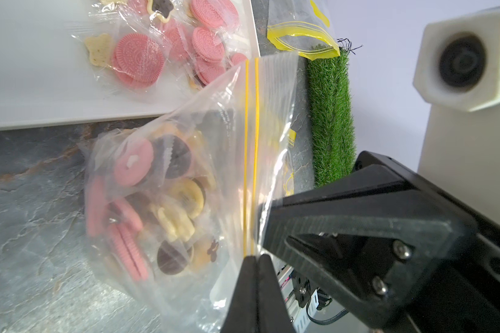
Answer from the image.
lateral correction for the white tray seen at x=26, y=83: left
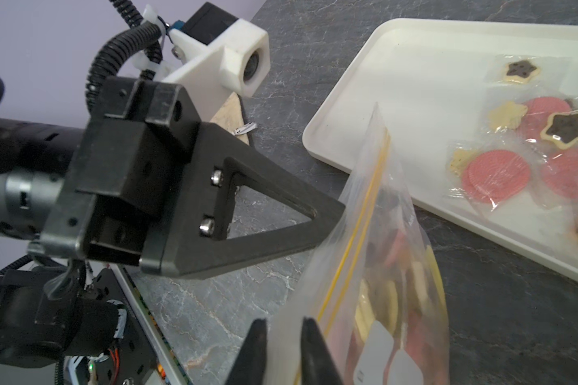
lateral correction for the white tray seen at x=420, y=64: right
